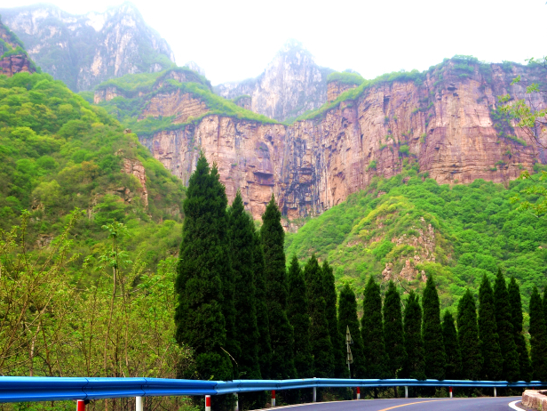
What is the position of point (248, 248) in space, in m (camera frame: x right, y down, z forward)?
(-0.92, 1.56, 18.15)

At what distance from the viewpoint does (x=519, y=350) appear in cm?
4015

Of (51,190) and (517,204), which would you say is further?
(51,190)

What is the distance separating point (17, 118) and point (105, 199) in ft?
58.7

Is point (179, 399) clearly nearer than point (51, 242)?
No

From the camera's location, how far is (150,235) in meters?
54.7

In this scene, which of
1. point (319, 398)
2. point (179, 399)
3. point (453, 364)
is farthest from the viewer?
point (453, 364)

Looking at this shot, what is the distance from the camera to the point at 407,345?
36203mm

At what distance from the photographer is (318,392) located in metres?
20.4

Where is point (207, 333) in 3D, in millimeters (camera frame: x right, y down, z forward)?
(-1782, 3431, 13489)

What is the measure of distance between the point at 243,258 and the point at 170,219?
5501 centimetres

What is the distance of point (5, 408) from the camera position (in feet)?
27.5

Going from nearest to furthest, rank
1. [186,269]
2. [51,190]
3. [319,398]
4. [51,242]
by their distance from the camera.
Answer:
[51,242], [186,269], [319,398], [51,190]

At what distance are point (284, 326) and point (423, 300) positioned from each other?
22052mm

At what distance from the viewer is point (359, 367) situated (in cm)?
2974

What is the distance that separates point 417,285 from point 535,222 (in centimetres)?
2169

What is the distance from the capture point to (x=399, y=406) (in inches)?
529

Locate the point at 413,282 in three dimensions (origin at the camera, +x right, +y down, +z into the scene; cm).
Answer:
(1958, 1083, 7106)

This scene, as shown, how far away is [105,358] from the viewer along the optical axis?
963 centimetres

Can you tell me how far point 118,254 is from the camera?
10654 millimetres

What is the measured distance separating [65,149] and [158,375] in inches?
2501

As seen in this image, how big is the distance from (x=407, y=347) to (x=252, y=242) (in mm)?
22151
